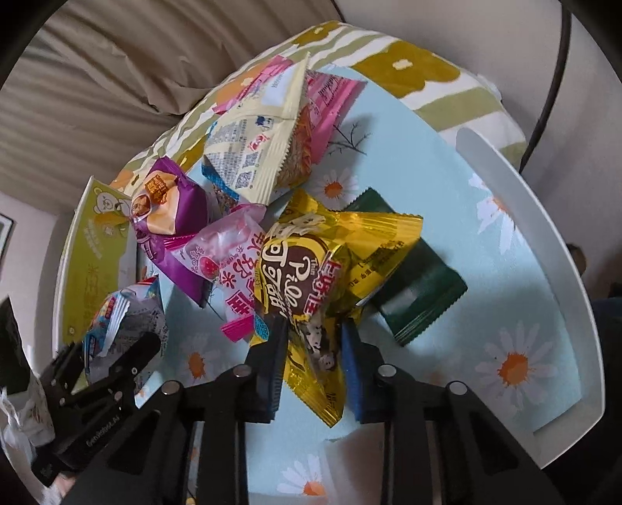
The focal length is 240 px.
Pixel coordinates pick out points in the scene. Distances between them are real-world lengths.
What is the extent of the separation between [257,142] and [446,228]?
12.6 cm

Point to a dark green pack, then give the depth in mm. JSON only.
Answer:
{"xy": [420, 295], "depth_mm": 128}

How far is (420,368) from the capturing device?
0.116m

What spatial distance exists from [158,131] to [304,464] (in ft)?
5.166

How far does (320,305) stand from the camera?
9.7 cm

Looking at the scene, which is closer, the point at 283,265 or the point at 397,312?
the point at 283,265

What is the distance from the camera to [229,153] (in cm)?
12.9

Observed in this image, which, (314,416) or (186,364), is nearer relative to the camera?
(314,416)

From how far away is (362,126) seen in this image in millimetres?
180

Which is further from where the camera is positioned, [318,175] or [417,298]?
[318,175]

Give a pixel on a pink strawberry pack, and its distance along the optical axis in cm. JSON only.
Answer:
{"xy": [225, 256], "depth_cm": 15.5}

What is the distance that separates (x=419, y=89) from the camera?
0.365 m

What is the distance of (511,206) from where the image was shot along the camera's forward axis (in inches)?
3.90

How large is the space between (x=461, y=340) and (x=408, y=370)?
0.035 m

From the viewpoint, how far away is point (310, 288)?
0.096m

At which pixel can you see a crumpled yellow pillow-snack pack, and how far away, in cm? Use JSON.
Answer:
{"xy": [311, 264], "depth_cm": 9.6}

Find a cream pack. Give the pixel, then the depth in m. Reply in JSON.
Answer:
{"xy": [256, 155], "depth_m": 0.124}

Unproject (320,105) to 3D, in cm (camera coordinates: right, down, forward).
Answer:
(0.9, -14.8, 18.7)

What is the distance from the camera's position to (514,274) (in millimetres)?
101

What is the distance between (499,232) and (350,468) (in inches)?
6.92

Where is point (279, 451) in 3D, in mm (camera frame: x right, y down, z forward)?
(-24, 143, 140)
